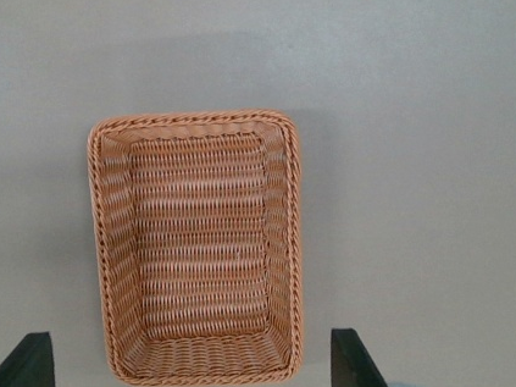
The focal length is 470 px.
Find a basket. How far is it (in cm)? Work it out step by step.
Location: (198, 244)
Edges: (192, 115), (202, 384)
Apparent size = √((202 - 192)² + (384 - 115)²) = 269 px
Physical size ≈ 33.9 cm
Distance from the camera = focal length × physical size / apparent size = 470 × 33.9 / 269 = 59.2 cm
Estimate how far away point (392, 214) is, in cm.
61.0
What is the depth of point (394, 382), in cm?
64.3
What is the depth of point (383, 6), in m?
0.570
